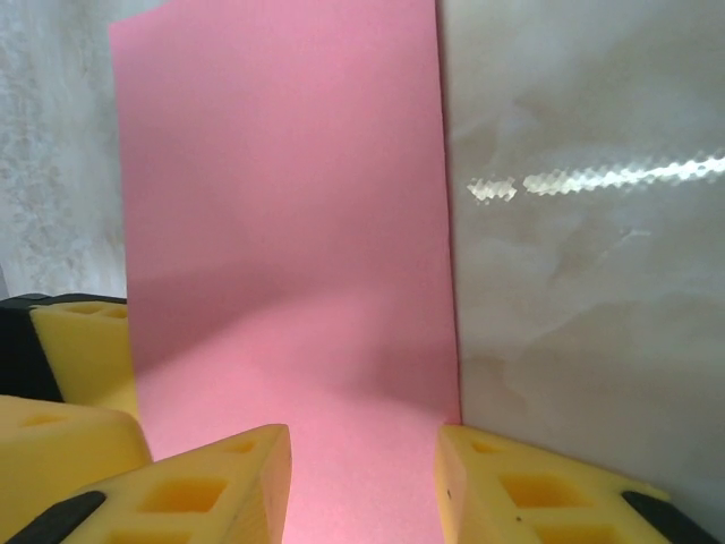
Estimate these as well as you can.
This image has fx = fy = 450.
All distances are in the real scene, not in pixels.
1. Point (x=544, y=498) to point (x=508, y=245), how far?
Looks like 4.1 centimetres.
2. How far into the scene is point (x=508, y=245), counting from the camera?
Depth: 7.4 centimetres.
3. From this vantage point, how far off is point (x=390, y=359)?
Roughly 9.7 centimetres from the viewpoint.
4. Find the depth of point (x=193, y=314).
It's roughly 12.5 centimetres from the lens.
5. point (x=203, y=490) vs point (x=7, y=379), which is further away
Probably point (x=7, y=379).
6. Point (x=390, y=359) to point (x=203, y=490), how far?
About 4.4 centimetres.
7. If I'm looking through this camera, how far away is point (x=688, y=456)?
Looks like 6.2 centimetres.
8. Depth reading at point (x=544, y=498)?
Its depth is about 7.1 centimetres.
